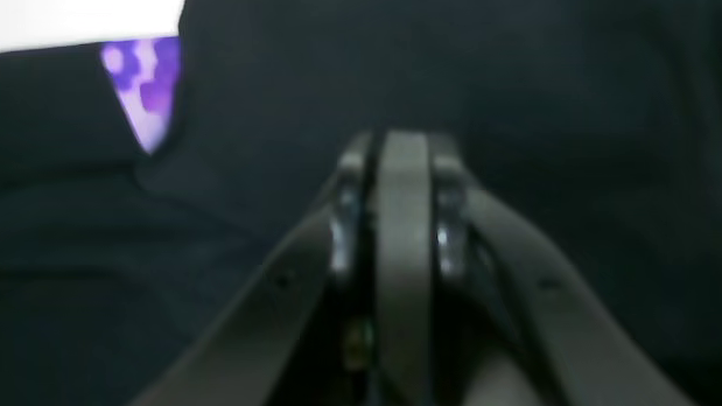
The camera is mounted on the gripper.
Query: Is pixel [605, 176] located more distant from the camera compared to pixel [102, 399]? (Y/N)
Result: N
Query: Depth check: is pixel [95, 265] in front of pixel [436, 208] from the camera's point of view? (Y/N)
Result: N
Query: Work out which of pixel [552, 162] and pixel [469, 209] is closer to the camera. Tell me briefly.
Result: It's pixel [469, 209].
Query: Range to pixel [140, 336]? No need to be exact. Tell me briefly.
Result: I'd estimate 25 centimeters.
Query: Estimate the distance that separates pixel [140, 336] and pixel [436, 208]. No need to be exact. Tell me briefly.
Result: It's about 19 centimeters.
